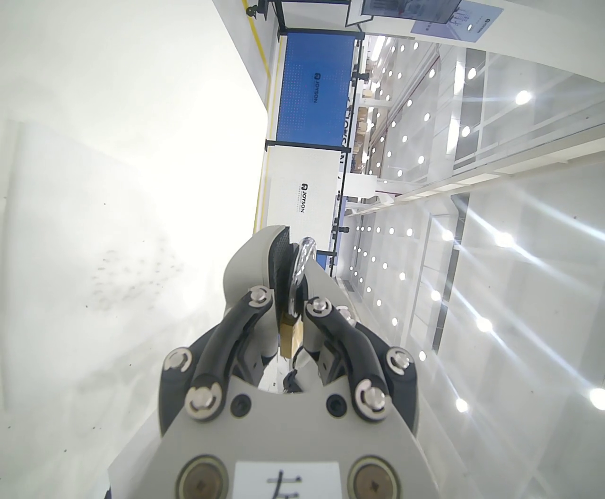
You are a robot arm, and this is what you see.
[request] Which is more close to camera, the spot at pixel <438, 281> or the spot at pixel <439, 116>?
[reply] spot at pixel <439, 116>
[request] What's the range from the camera to the spot at pixel <447, 321>? (in feet)
[reply] 18.4
[request] For this photo, is the spot at pixel <488, 470> or the spot at pixel <215, 115> closer to the camera?
[reply] spot at pixel <215, 115>
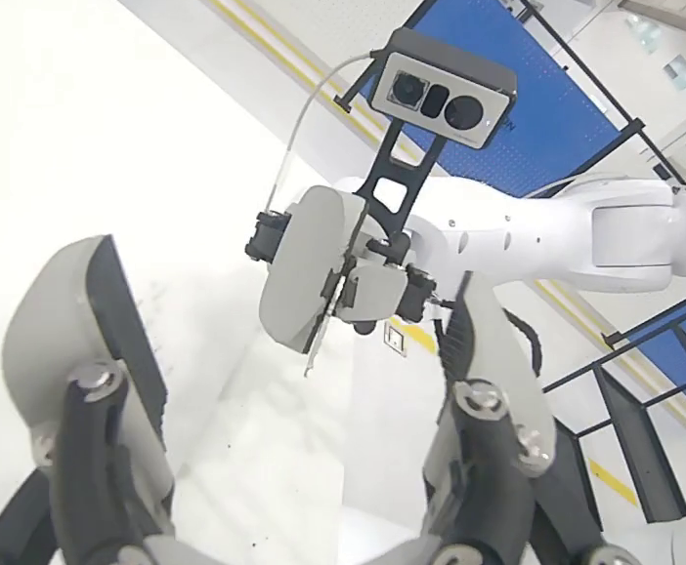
[request] Which is more close to camera, the spot at pixel <379, 344> or the spot at pixel <239, 464>?
[reply] spot at pixel <239, 464>
[request] What's the range from the camera to the spot at pixel <493, 1>? (in feet)
[reply] 9.6
[request] For this photo, is the spot at pixel <574, 388> or the spot at pixel <210, 125> closer to the camera?
[reply] spot at pixel <210, 125>
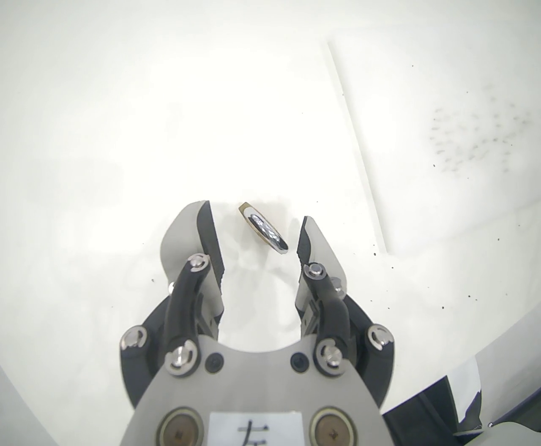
[request] Which is more close to camera, the spot at pixel <456, 260> or the white table at <127, 126>?
[reply] white table at <127, 126>
[request] What's the range from the camera to the spot at pixel <43, 202>? (in feet)
[reply] 0.5
[request] For this photo, is the spot at pixel <434, 372> or the spot at pixel <400, 155> closer to the camera?
[reply] spot at pixel <400, 155>
